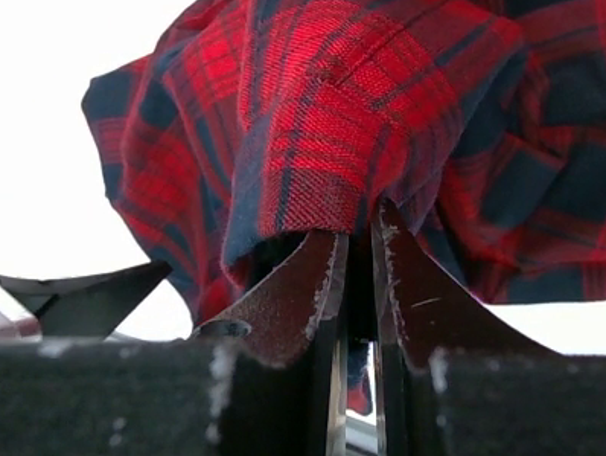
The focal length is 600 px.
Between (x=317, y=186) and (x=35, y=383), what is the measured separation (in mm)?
100

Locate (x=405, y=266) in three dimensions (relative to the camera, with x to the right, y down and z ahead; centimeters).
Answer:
(1.7, 0.6, 9.6)

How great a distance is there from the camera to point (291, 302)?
8.5 centimetres

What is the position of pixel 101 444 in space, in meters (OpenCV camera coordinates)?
(-0.012, 0.013, 0.037)

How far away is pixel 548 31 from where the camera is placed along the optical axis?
0.26 m

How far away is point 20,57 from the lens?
0.66m

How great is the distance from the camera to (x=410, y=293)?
0.280 feet

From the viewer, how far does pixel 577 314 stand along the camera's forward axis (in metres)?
0.32

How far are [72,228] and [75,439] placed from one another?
599mm

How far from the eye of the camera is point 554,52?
0.26m

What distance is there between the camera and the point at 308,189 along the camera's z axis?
13.5 cm

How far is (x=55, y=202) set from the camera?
0.61 metres

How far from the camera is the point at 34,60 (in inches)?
25.50

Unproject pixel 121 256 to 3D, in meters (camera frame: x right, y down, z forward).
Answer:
(-0.160, 0.023, 0.541)

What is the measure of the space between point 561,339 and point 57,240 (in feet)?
1.59
